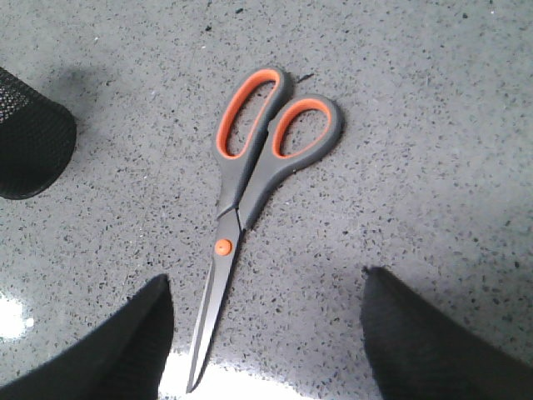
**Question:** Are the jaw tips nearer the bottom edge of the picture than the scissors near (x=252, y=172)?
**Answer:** yes

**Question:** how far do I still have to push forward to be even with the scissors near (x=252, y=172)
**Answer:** 142mm

